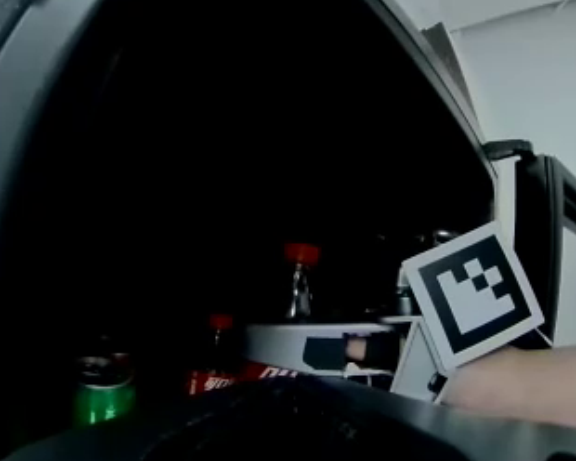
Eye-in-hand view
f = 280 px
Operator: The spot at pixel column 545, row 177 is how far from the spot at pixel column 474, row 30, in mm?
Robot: 2261 millimetres.
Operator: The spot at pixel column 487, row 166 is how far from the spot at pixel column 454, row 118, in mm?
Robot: 89 millimetres.
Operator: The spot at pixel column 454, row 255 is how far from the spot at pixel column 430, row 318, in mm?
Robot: 39 millimetres.
